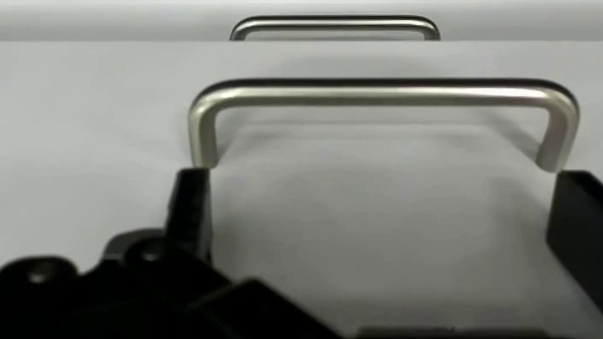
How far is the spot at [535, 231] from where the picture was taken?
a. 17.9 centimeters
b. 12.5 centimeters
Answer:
a
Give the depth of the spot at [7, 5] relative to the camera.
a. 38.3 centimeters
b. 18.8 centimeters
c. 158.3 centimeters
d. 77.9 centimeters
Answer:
a
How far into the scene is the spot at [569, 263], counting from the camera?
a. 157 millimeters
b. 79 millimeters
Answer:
a
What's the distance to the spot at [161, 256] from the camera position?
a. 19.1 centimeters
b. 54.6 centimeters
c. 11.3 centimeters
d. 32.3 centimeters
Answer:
c
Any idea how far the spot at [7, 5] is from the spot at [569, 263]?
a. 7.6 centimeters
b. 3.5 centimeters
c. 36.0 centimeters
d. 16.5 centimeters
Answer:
c
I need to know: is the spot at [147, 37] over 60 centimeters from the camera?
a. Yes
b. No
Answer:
b
